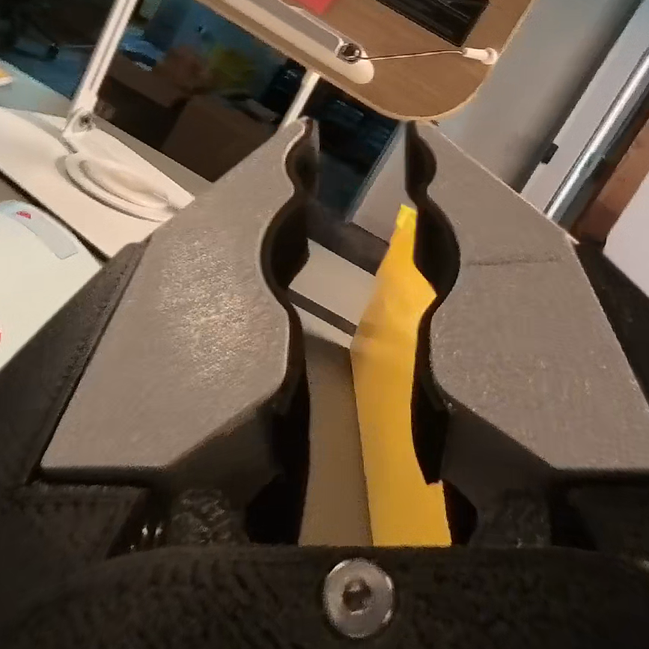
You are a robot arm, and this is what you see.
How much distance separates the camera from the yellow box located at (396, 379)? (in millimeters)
296 millimetres
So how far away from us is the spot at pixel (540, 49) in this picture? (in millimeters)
3675 millimetres
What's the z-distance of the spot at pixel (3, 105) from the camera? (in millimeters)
445 millimetres
